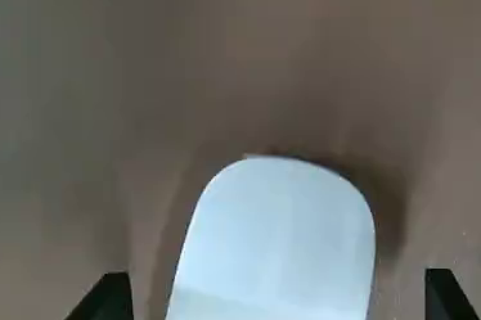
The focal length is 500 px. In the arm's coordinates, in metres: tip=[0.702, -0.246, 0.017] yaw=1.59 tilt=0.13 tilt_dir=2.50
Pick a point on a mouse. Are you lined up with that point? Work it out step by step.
Mouse: pixel (270, 293)
Going straight down, the gripper lands at: (283, 275)
Error right in the image ≈ -0.004 m
Error up in the image ≈ -0.004 m
Image right, in the arm's axes = (cos(yaw), sin(yaw)) = (cos(1.59), sin(1.59)) = (-0.019, 1.000)
Image up, in the arm's axes = (-sin(yaw), cos(yaw)) = (-1.000, -0.019)
Move = error right × image right + error up × image up = -0.004 × (-0.019, 1.000) + (-0.004) × (-1.000, -0.019) = (0.004, -0.004) m
Target = tip + move = (0.702, -0.246) + (0.004, -0.004) = (0.706, -0.250) m
Length of the move = √(0.004² + (-0.004)²) = 0.006 m
Lined up (within 0.02 m)? 0.006 < 0.02, so yes
